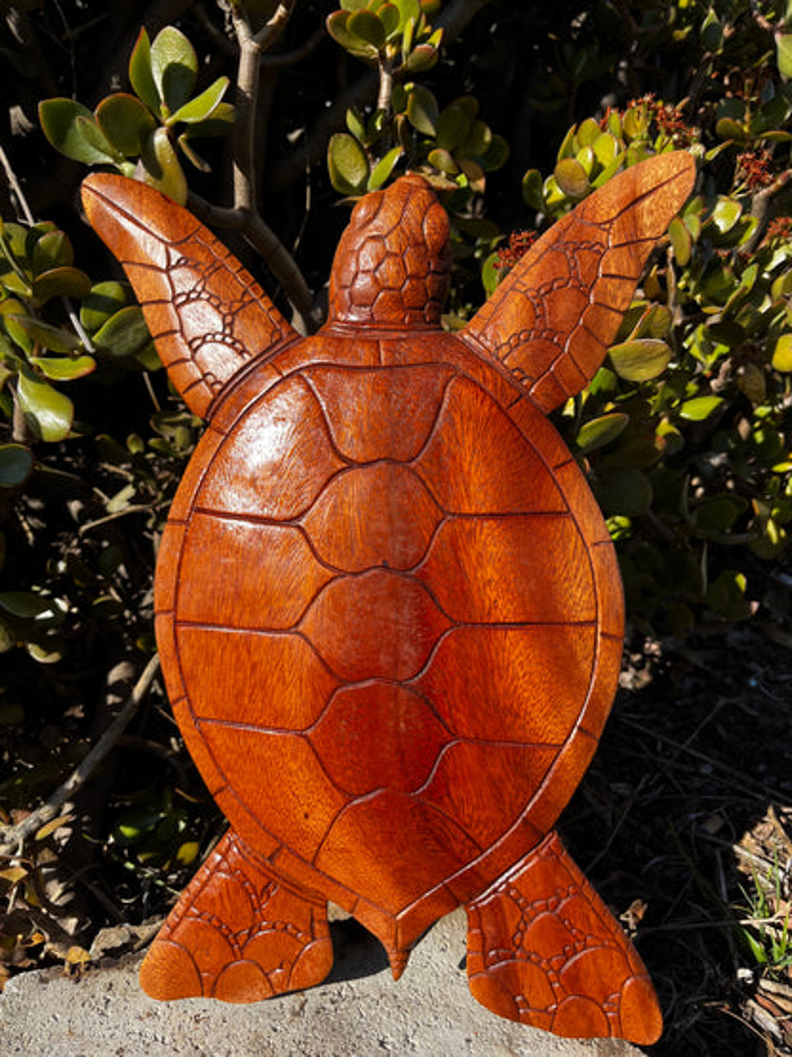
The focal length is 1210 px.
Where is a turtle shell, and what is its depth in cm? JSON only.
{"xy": [385, 623], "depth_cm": 64.8}
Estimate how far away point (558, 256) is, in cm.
67.8
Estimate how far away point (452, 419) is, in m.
0.653
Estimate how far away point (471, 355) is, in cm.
66.8
